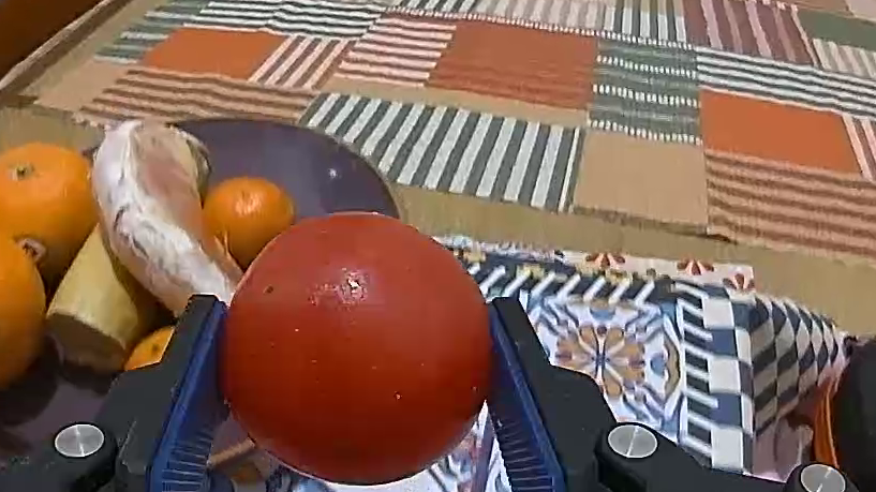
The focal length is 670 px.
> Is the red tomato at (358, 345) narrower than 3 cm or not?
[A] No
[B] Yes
[A]
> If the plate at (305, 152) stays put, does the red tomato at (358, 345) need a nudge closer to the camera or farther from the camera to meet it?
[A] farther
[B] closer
[A]
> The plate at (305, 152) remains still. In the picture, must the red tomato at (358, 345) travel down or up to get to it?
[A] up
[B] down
[A]
